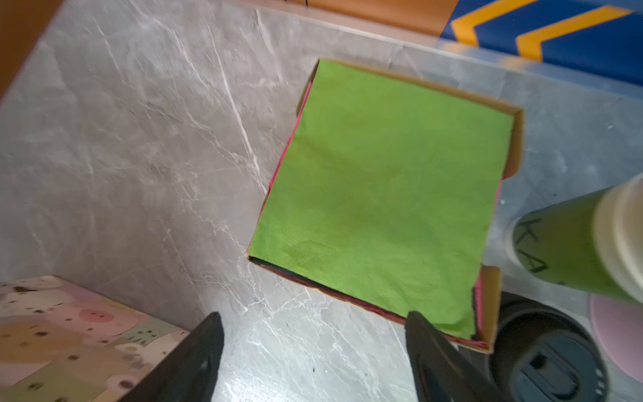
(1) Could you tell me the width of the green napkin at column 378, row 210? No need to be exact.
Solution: About 20cm.
